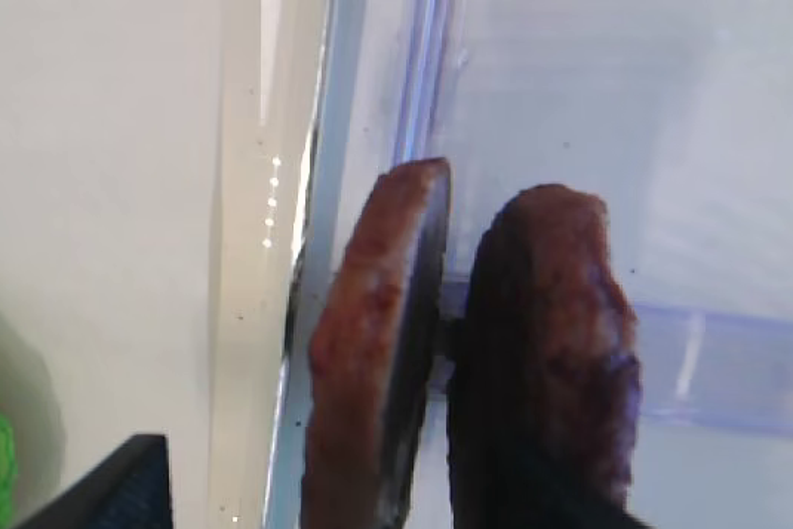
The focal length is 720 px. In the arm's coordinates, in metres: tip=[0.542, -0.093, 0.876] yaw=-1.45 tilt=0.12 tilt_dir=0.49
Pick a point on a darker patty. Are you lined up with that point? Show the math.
Darker patty: at (549, 369)
Spot straight below the gripper: (327, 481)
Offset right in the picture ≈ 0.036 m
Offset up in the picture ≈ 0.021 m
Picture right, in the arm's axes = (cos(yaw), sin(yaw)) = (cos(-1.45), sin(-1.45)) = (0.121, -0.993)
Picture up, in the arm's axes = (-sin(yaw), cos(yaw)) = (0.993, 0.121)
Move = offset right × picture right + offset up × picture up = 0.036 × (0.121, -0.993) + 0.021 × (0.993, 0.121) = (0.025, -0.033) m
New position = tip + move = (0.542, -0.093) + (0.025, -0.033) = (0.567, -0.126) m
Distance to move = √(0.025² + (-0.033)²) = 0.041 m
Lined up (within 0.02 m)? 0.041 ≥ 0.02, so no
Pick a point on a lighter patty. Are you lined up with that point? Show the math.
Lighter patty: at (365, 417)
Spot straight below the gripper: (327, 481)
Offset right in the picture ≈ 0.007 m
Offset up in the picture ≈ 0.013 m
Picture right, in the arm's axes = (cos(yaw), sin(yaw)) = (cos(-1.45), sin(-1.45)) = (0.121, -0.993)
Picture up, in the arm's axes = (-sin(yaw), cos(yaw)) = (0.993, 0.121)
Move = offset right × picture right + offset up × picture up = 0.007 × (0.121, -0.993) + 0.013 × (0.993, 0.121) = (0.014, -0.005) m
New position = tip + move = (0.542, -0.093) + (0.014, -0.005) = (0.556, -0.098) m
Distance to move = √(0.014² + (-0.005)²) = 0.015 m
Lined up (within 0.02 m)? 0.015 < 0.02, so yes
